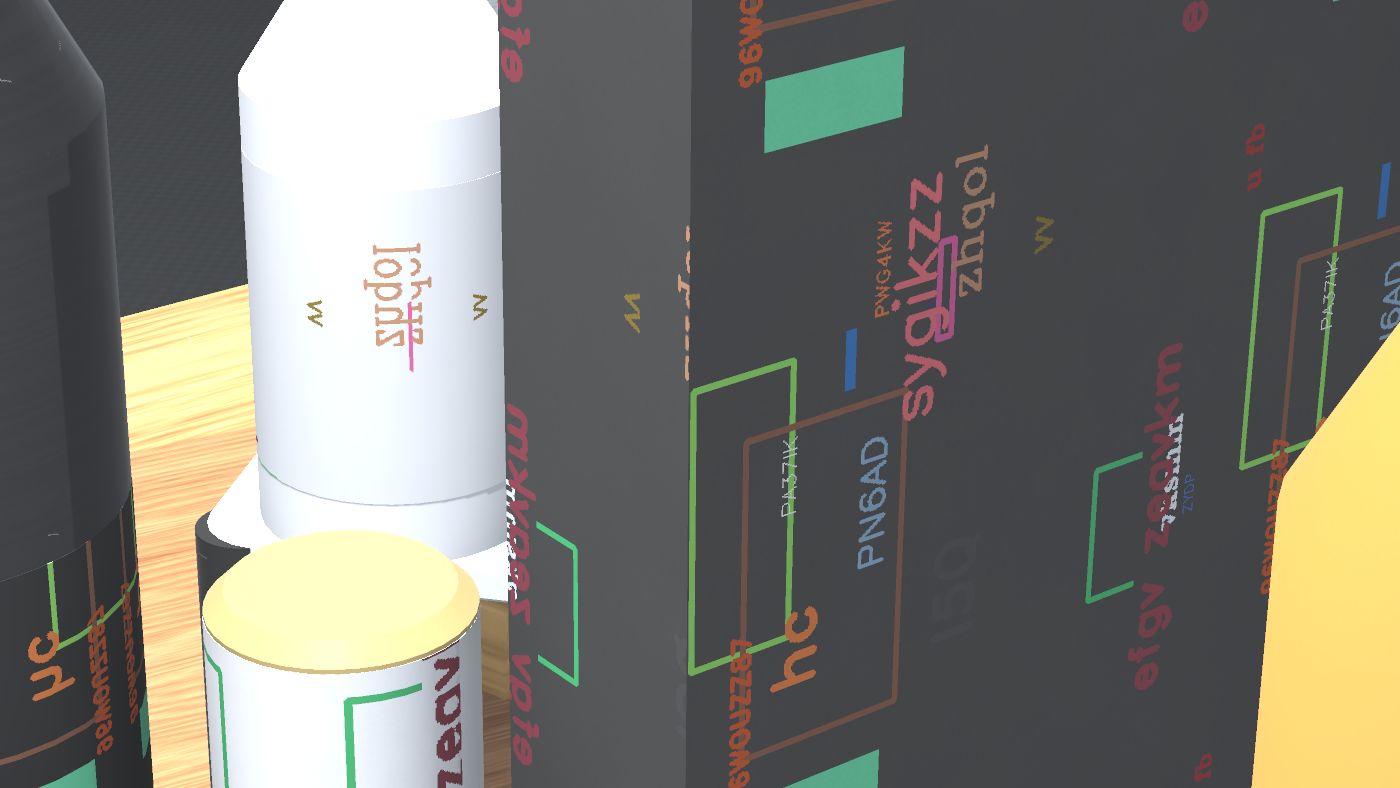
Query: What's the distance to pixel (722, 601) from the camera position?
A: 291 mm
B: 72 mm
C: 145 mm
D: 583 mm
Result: D: 583 mm
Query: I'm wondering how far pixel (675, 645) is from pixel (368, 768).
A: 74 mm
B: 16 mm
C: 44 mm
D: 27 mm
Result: A: 74 mm
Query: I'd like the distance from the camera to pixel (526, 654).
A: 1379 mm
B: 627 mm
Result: B: 627 mm
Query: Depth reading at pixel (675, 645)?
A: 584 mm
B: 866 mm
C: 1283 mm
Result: A: 584 mm
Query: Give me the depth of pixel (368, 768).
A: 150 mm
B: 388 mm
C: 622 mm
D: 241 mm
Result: C: 622 mm
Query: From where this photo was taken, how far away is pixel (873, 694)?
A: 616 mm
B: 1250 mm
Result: A: 616 mm
